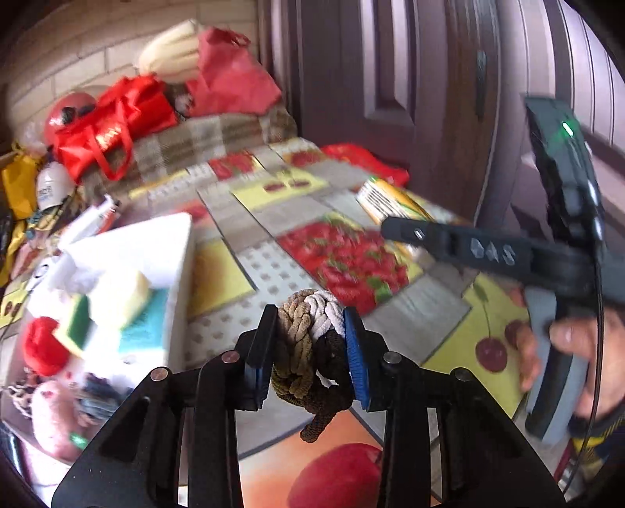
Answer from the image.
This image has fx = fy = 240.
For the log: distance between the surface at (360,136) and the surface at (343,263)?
about 27 inches
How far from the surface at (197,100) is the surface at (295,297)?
about 30 inches
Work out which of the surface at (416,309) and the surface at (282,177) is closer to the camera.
the surface at (416,309)
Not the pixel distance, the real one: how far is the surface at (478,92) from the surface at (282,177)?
about 17 inches
